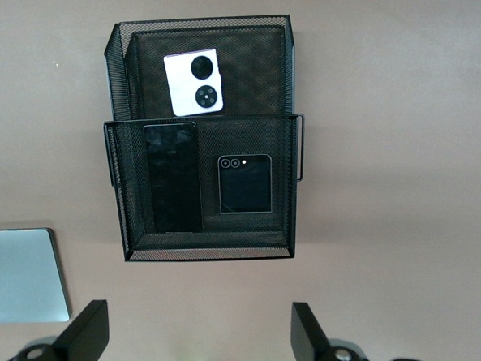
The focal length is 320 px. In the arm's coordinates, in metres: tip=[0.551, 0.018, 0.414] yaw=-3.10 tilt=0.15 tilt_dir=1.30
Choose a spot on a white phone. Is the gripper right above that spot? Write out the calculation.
White phone: pixel (195, 81)
Going straight down, the gripper lands at: (222, 187)
Offset right in the image ≈ -0.042 m
Offset up in the image ≈ 0.148 m
Image right, in the arm's axes = (cos(yaw), sin(yaw)) = (cos(-3.10), sin(-3.10)) = (-0.999, -0.042)
Image up, in the arm's axes = (-sin(yaw), cos(yaw)) = (0.042, -0.999)
Move = offset right * image right + offset up * image up = -0.042 * (-0.999, -0.042) + 0.148 * (0.042, -0.999) = (0.048, -0.146) m
Goal = tip + move = (0.551, 0.018) + (0.048, -0.146) = (0.599, -0.128) m
Length of the move = sqrt(0.048^2 + (-0.146)^2) = 0.154 m
Lined up (within 0.02 m)? 0.154 >= 0.02, so no
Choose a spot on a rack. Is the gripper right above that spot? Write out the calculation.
Rack: pixel (206, 254)
Going straight down, the gripper lands at: (222, 187)
Offset right in the image ≈ -0.025 m
Offset up in the image ≈ -0.101 m
Image right, in the arm's axes = (cos(yaw), sin(yaw)) = (cos(-3.10), sin(-3.10)) = (-0.999, -0.042)
Image up, in the arm's axes = (-sin(yaw), cos(yaw)) = (0.042, -0.999)
Move = offset right * image right + offset up * image up = -0.025 * (-0.999, -0.042) + (-0.101) * (0.042, -0.999) = (0.021, 0.102) m
Goal = tip + move = (0.551, 0.018) + (0.021, 0.102) = (0.572, 0.120) m
Length of the move = sqrt(0.021^2 + 0.102^2) = 0.104 m
Lined up (within 0.02 m)? 0.104 >= 0.02, so no
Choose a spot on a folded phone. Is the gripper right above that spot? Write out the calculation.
Folded phone: pixel (245, 183)
Going straight down, the gripper lands at: (222, 187)
Offset right in the image ≈ 0.031 m
Offset up in the image ≈ 0.007 m
Image right, in the arm's axes = (cos(yaw), sin(yaw)) = (cos(-3.10), sin(-3.10)) = (-0.999, -0.042)
Image up, in the arm's axes = (-sin(yaw), cos(yaw)) = (0.042, -0.999)
Move = offset right * image right + offset up * image up = 0.031 * (-0.999, -0.042) + 0.007 * (0.042, -0.999) = (-0.031, -0.008) m
Goal = tip + move = (0.551, 0.018) + (-0.031, -0.008) = (0.520, 0.010) m
Length of the move = sqrt((-0.031)^2 + (-0.008)^2) = 0.032 m
Lined up (within 0.02 m)? 0.032 >= 0.02, so no
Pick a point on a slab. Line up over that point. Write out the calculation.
Slab: pixel (171, 178)
Going straight down, the gripper lands at: (222, 187)
Offset right in the image ≈ -0.072 m
Offset up in the image ≈ 0.013 m
Image right, in the arm's axes = (cos(yaw), sin(yaw)) = (cos(-3.10), sin(-3.10)) = (-0.999, -0.042)
Image up, in the arm's axes = (-sin(yaw), cos(yaw)) = (0.042, -0.999)
Move = offset right * image right + offset up * image up = -0.072 * (-0.999, -0.042) + 0.013 * (0.042, -0.999) = (0.072, -0.010) m
Goal = tip + move = (0.551, 0.018) + (0.072, -0.010) = (0.623, 0.008) m
Length of the move = sqrt(0.072^2 + (-0.010)^2) = 0.073 m
Lined up already (within 0.02 m)? 0.073 >= 0.02, so no
